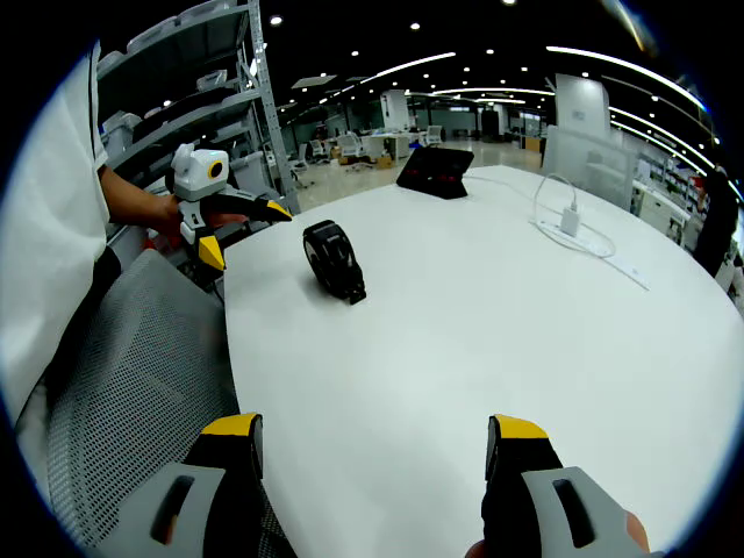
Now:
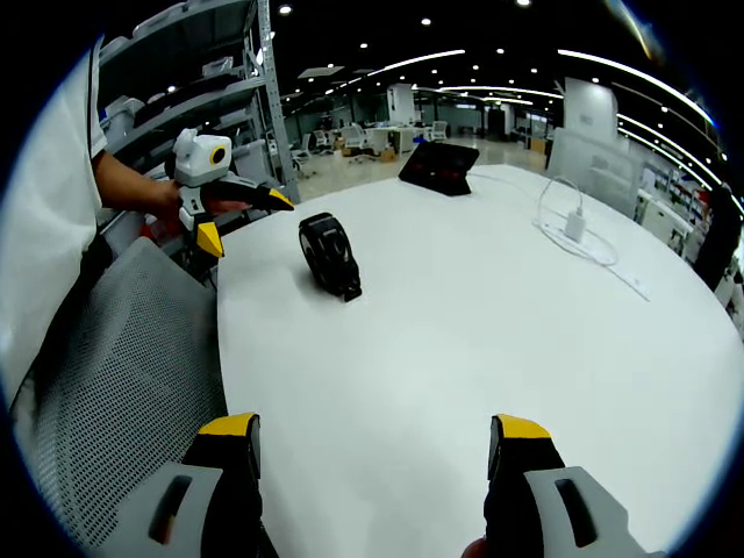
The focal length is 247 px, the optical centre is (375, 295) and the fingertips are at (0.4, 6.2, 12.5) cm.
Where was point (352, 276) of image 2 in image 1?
[356, 280]
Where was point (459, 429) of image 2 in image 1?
[460, 430]
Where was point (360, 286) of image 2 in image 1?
[364, 289]
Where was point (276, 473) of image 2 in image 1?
[281, 475]
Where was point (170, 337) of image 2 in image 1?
[180, 346]
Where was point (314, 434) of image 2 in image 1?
[320, 433]
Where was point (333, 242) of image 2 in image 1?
[336, 248]
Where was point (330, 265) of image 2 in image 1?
[335, 270]
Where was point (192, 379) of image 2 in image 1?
[204, 386]
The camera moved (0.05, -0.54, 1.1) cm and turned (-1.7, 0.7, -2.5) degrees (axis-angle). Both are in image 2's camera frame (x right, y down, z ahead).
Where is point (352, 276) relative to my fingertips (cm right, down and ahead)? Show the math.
Match in image 1: (356, 280)
Lens distortion: small
Corrected for the turn = (356, 280) rotated by (1.7, -0.7, 2.5) degrees = (354, 272)
Shift in y = 272 − 276 = -4 px, too small to triangulate
Estimated depth ≈ 28.0 cm
Right of the camera ≈ -2.5 cm
Down from the camera ≈ -2.3 cm
From the fingertips = (right, down, depth) − fingertips = (-2.5, -2.3, 28.0) − (0.4, 6.2, 12.5) = (-2.9, -8.5, 15.5) cm
Is that point where the fingertips would close? no
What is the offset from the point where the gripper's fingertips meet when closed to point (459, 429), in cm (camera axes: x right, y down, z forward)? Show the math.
Match in image 1: (460, 430)
Lens distortion: too large to triangulate
Estimated depth ≈ 16.3 cm
Right of the camera ≈ 6.6 cm
Down from the camera ≈ 10.4 cm
From the fingertips = (right, down, depth) − fingertips = (6.6, 10.4, 16.3) − (0.4, 6.2, 12.5) = (6.2, 4.2, 3.8) cm
Is that point where the fingertips would close? no
